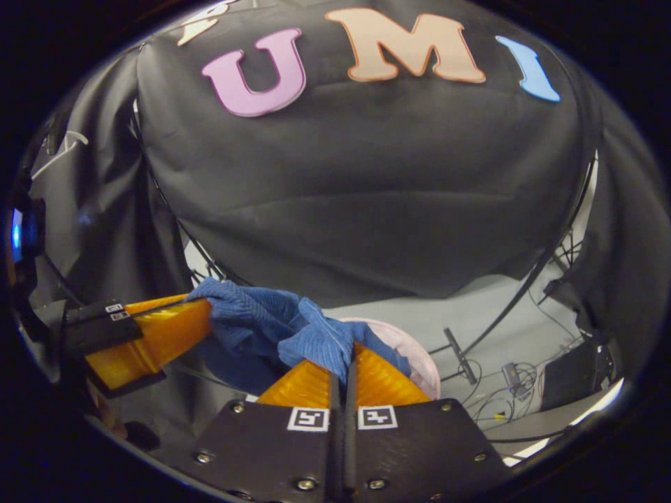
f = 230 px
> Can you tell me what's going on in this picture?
Two grippers with orange fingers are holding a blue cloth in front of a black curtain with colourful letters on it, with a round pink object behind the cloth.
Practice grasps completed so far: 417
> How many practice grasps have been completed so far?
417 practice grasps have been completed so far.
> Work out how far pixel (x=237, y=275) is from the grey floor at (x=493, y=307). Roughly is fine.
1469 mm
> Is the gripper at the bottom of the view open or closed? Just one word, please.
Closed
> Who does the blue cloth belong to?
I can't tell from the photo who owns the blue cloth.
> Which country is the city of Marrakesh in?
Morocco
